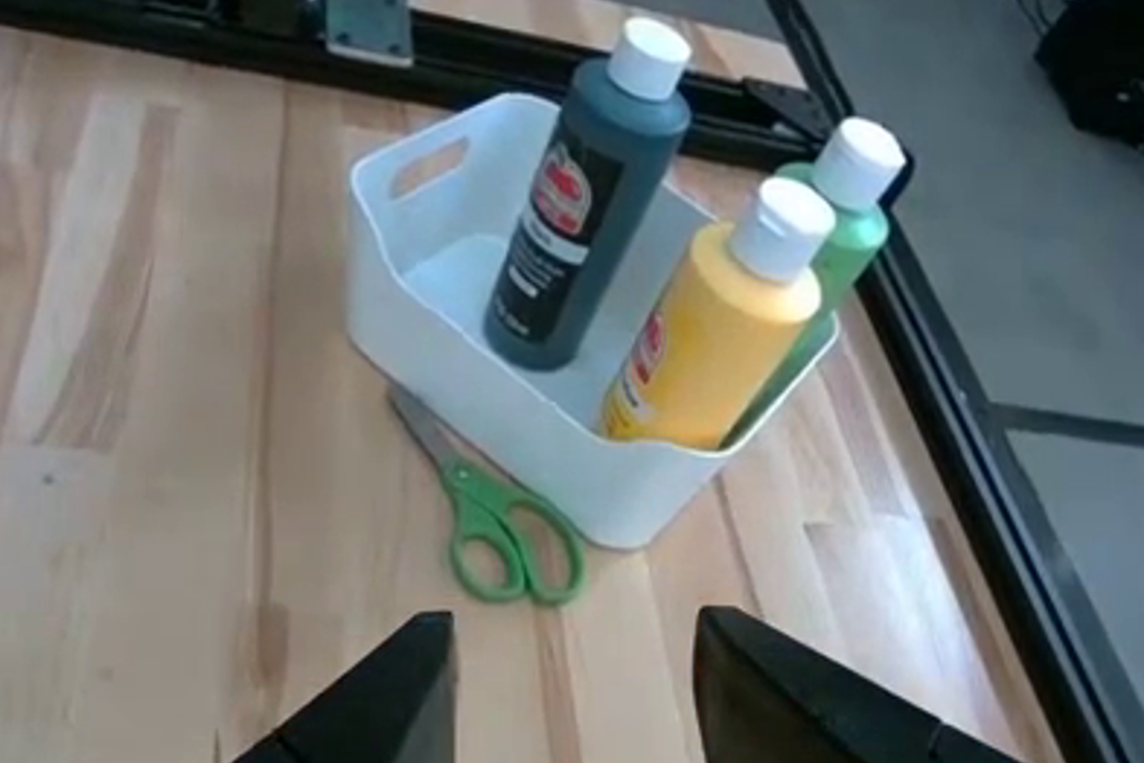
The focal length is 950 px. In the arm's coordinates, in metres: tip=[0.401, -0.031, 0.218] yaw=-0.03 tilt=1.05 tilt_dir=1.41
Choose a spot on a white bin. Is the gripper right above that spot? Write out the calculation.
White bin: pixel (429, 234)
Where the gripper would land: below the picture
Error right in the picture ≈ -0.005 m
Error up in the picture ≈ 0.343 m
Picture right, in the arm's axes = (cos(yaw), sin(yaw)) = (cos(-0.03), sin(-0.03)) = (1.000, -0.030)
Picture up, in the arm's axes = (-sin(yaw), cos(yaw)) = (0.030, 1.000)
Move = error right × picture right + error up × picture up = -0.005 × (1.000, -0.030) + 0.343 × (0.030, 1.000) = (0.005, 0.343) m
New position = tip + move = (0.401, -0.031) + (0.005, 0.343) = (0.406, 0.312) m
Distance to move = √(0.005² + 0.343²) = 0.343 m
Lined up (within 0.02 m)? 0.343 ≥ 0.02, so no
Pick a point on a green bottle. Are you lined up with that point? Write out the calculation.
Green bottle: pixel (854, 170)
Where the gripper would land: below the picture
Error right in the picture ≈ 0.133 m
Error up in the picture ≈ 0.255 m
Picture right, in the arm's axes = (cos(yaw), sin(yaw)) = (cos(-0.03), sin(-0.03)) = (1.000, -0.030)
Picture up, in the arm's axes = (-sin(yaw), cos(yaw)) = (0.030, 1.000)
Move = error right × picture right + error up × picture up = 0.133 × (1.000, -0.030) + 0.255 × (0.030, 1.000) = (0.141, 0.251) m
New position = tip + move = (0.401, -0.031) + (0.141, 0.251) = (0.542, 0.220) m
Distance to move = √(0.141² + 0.251²) = 0.288 m
Lined up (within 0.02 m)? 0.288 ≥ 0.02, so no
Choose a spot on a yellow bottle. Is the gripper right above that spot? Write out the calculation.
Yellow bottle: pixel (737, 304)
Where the gripper would land: below the picture
Error right in the picture ≈ 0.086 m
Error up in the picture ≈ 0.190 m
Picture right, in the arm's axes = (cos(yaw), sin(yaw)) = (cos(-0.03), sin(-0.03)) = (1.000, -0.030)
Picture up, in the arm's axes = (-sin(yaw), cos(yaw)) = (0.030, 1.000)
Move = error right × picture right + error up × picture up = 0.086 × (1.000, -0.030) + 0.190 × (0.030, 1.000) = (0.092, 0.187) m
New position = tip + move = (0.401, -0.031) + (0.092, 0.187) = (0.493, 0.156) m
Distance to move = √(0.092² + 0.187²) = 0.208 m
Lined up (within 0.02 m)? 0.208 ≥ 0.02, so no
